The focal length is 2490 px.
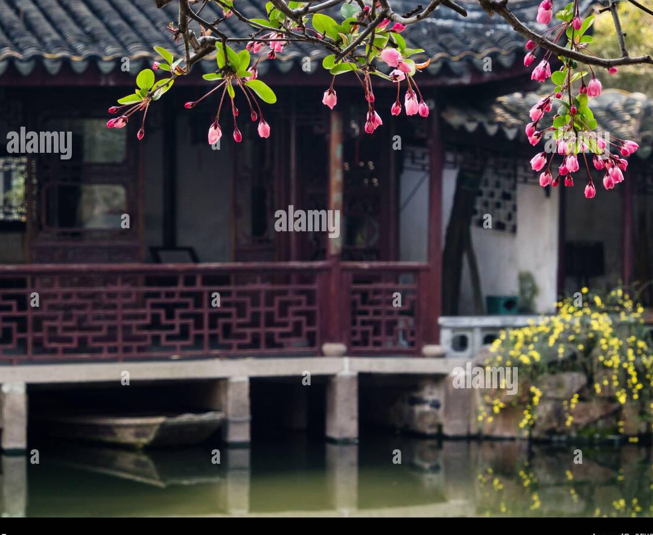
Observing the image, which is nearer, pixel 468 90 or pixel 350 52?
pixel 350 52

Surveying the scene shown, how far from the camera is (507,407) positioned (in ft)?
65.1

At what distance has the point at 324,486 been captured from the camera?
1700 centimetres

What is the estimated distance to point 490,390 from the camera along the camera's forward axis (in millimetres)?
19784

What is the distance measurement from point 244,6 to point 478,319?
3383mm

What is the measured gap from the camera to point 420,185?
2469cm

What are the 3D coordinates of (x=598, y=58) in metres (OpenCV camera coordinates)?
(0.77, -0.59, 7.03)

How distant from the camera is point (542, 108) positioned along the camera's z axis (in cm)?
728

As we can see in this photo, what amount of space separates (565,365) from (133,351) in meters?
3.41

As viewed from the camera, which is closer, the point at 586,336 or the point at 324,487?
the point at 324,487

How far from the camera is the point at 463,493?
16768mm

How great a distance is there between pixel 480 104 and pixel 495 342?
2.58 m

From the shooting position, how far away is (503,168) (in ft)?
73.9

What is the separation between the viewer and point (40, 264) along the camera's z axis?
19780 millimetres

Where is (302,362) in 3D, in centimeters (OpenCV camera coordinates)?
(-19, 74, 1955)

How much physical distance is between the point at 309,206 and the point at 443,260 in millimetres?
2370

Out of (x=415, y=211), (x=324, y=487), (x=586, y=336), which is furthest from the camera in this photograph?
(x=415, y=211)

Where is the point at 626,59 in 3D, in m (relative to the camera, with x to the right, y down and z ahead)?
(0.85, -0.59, 7.05)

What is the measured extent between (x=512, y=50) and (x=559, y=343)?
2.40 m

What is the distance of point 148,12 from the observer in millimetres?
20475

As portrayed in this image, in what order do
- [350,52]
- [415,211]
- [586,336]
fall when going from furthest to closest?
[415,211]
[586,336]
[350,52]

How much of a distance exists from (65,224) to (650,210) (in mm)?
7945
